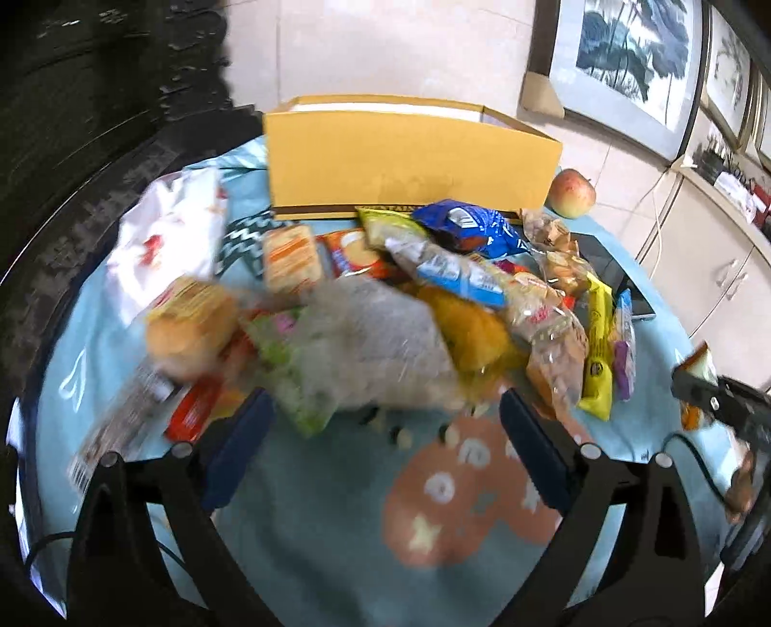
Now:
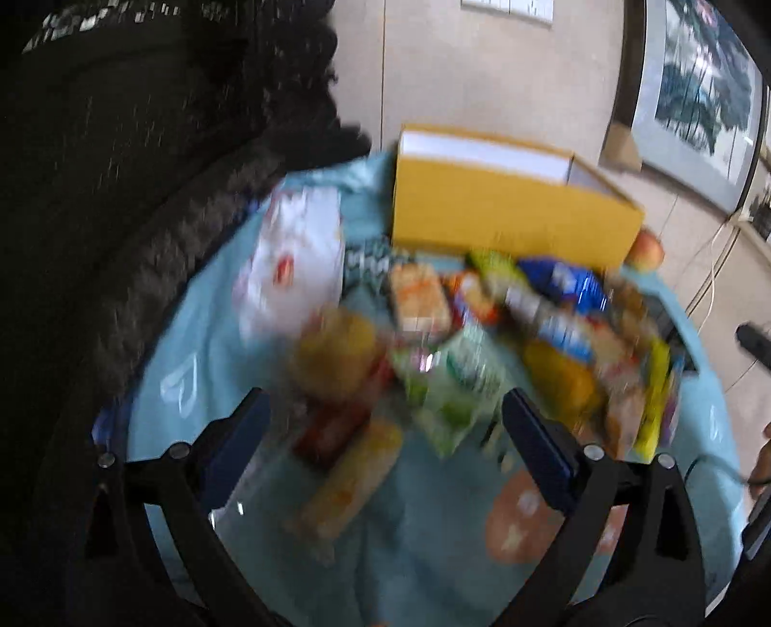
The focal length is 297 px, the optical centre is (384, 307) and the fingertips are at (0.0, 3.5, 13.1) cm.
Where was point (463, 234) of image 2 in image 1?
[350, 193]
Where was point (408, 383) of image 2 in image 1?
[265, 350]
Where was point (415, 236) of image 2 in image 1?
[298, 202]
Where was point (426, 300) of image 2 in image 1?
[298, 260]
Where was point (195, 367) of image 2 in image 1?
[84, 361]
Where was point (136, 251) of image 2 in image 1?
[33, 254]
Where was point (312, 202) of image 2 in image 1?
[190, 182]
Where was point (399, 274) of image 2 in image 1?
[273, 239]
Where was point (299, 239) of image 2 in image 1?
[171, 219]
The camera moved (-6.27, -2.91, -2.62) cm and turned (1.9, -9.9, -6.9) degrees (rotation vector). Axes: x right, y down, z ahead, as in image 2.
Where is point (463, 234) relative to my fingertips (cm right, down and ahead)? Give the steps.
Same point in image 1: (350, 193)
Lens distortion: too large to triangulate
Estimated depth ≈ 31.8 cm
Right of the camera ≈ 8.9 cm
Down from the camera ≈ -8.2 cm
From the fingertips = (right, down, depth) − fingertips = (8.9, -8.2, 31.8) − (0.0, 3.5, 13.1) = (8.9, -11.7, 18.7) cm
Between the fingers? no
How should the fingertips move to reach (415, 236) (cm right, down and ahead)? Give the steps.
Same point in image 1: (298, 202)
Lens distortion: too large to triangulate
Estimated depth ≈ 32.8 cm
Right of the camera ≈ 3.5 cm
Down from the camera ≈ -8.0 cm
From the fingertips = (right, down, depth) − fingertips = (3.5, -8.0, 32.8) − (0.0, 3.5, 13.1) = (3.5, -11.5, 19.7) cm
Between the fingers? no
